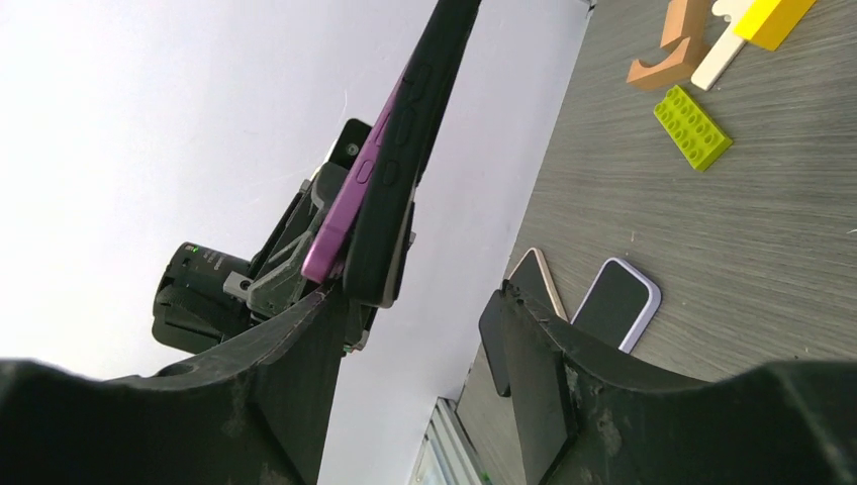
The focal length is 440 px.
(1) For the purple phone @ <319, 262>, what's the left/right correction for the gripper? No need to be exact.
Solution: Just about 3cm left.
